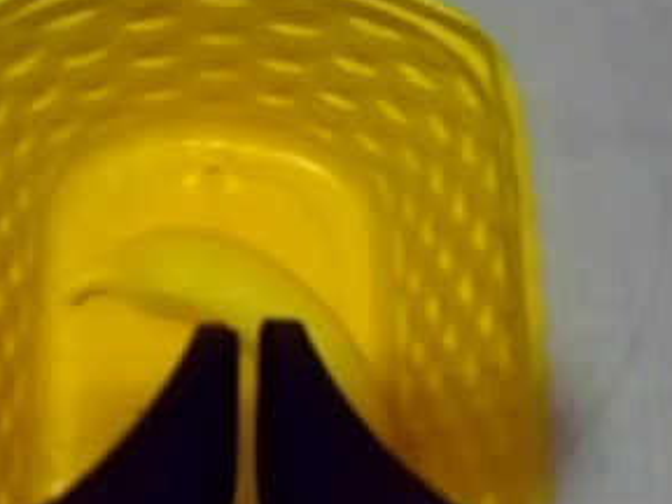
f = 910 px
Q: What's the distance to the banana near (171, 271) from the camera position?
A. 102.7cm B. 33.8cm C. 58.9cm D. 19.4cm
A: B. 33.8cm
Q: Please tell me the depth of pixel (215, 166) as seen from the camera.
A. 76.5cm B. 35.1cm
A: B. 35.1cm
Q: From the camera, how far is pixel (428, 225)?
A. 32.0cm B. 19.0cm C. 11.3cm
A: A. 32.0cm
Q: Which would the camera see as farther away: pixel (624, 10) or pixel (66, 414)?
A. pixel (624, 10) B. pixel (66, 414)
A: A. pixel (624, 10)
Q: What's the camera depth reading for pixel (353, 75)?
A. 57.9cm B. 31.4cm C. 106.9cm
A: B. 31.4cm
Q: distance camera pixel (260, 3)
A. 28.8cm B. 71.1cm C. 18.3cm D. 45.2cm
A: A. 28.8cm
Q: Tell me if pixel (302, 3) is nearer to the camera than 16cm.
A. Yes B. No
A: B. No
